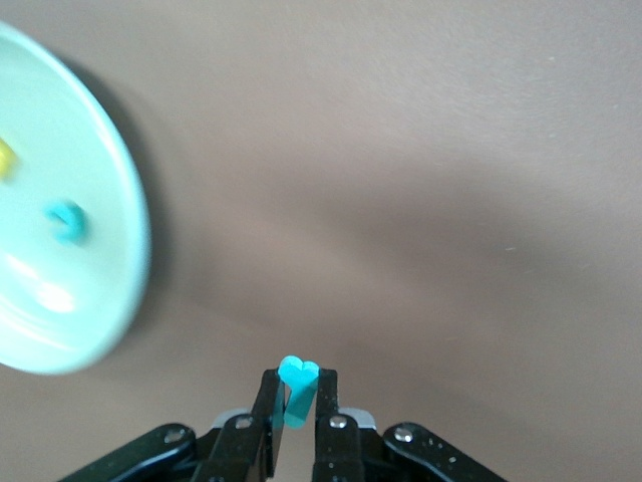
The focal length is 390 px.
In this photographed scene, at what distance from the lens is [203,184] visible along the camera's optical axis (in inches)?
8.14

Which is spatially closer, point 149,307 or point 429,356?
point 429,356

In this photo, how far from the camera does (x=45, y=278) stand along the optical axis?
9.75 inches

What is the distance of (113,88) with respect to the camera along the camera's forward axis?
0.208 meters

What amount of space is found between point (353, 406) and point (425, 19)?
0.630 ft

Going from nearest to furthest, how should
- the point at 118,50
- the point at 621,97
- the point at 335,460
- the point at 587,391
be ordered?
the point at 335,460, the point at 621,97, the point at 587,391, the point at 118,50

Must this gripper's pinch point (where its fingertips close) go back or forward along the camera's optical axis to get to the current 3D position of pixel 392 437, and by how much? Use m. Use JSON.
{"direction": "back", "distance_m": 0.056}

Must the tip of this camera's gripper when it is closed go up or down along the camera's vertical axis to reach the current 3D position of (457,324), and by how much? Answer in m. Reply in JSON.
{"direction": "up", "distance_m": 0.024}

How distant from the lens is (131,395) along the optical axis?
26.2 cm

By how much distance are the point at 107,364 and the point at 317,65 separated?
23.3 centimetres

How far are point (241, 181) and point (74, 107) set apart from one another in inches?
3.84

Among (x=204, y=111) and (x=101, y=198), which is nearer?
(x=204, y=111)

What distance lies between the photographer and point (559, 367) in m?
0.178

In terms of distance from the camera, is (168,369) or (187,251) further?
(168,369)

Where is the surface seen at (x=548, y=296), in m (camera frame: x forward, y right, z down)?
(0.172, 0.100, 0.023)

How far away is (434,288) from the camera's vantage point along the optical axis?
0.610ft

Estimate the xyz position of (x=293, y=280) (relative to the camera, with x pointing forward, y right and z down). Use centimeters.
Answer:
(20.6, -1.6, 1.9)

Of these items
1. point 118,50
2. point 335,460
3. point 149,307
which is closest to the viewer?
point 335,460

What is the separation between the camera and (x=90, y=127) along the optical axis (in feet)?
0.668

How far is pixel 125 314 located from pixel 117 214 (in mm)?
56

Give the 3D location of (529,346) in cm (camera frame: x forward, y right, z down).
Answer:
(18.0, 9.6, 4.7)

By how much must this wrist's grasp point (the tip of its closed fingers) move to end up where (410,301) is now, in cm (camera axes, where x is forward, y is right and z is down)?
(2.7, 5.3, -3.5)

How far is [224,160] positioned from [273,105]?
1.50 inches

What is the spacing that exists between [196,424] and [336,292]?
0.138 m

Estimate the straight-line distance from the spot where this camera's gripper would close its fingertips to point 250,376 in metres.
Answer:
0.075

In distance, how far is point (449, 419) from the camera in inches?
7.88

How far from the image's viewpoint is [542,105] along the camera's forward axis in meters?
0.156
